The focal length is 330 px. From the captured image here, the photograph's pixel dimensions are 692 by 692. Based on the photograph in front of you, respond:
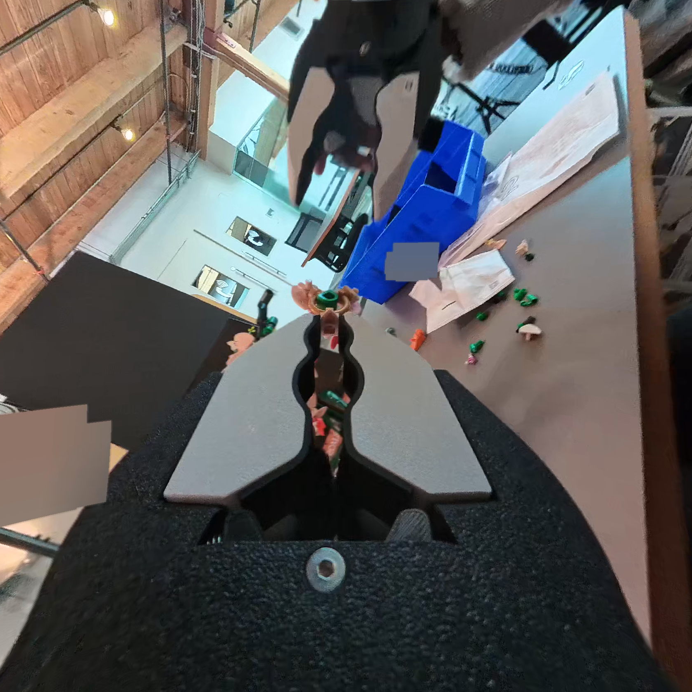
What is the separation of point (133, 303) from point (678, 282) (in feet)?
3.381

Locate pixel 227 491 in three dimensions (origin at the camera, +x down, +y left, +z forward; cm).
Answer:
(2.8, 2.3, 6.4)

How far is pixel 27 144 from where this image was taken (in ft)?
8.845

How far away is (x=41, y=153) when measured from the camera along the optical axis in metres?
2.734

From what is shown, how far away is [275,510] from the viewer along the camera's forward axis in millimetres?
70

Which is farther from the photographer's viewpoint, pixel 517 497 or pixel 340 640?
pixel 517 497

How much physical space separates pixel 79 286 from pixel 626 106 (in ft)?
2.751

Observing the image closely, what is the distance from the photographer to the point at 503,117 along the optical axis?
2424mm

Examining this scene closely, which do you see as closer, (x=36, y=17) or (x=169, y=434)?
(x=169, y=434)

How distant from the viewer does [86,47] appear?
2.957 m

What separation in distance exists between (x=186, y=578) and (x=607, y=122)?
0.496 metres

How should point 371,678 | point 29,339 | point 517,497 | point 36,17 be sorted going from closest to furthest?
1. point 371,678
2. point 517,497
3. point 29,339
4. point 36,17

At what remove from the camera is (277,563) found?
5.0 cm

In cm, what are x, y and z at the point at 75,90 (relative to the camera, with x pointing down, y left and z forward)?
(-245.3, 261.1, 299.4)

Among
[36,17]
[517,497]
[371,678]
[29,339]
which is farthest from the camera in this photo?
[36,17]

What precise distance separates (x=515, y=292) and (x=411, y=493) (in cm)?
33.7

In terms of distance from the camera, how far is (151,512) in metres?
0.060

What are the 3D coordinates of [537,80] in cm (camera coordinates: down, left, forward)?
(-181.0, -129.7, 232.5)

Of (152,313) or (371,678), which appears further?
(152,313)

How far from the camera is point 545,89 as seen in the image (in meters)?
0.533

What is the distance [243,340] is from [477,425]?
481 millimetres

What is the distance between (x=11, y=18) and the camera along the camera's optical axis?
2251 mm

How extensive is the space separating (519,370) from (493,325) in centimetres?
7.6
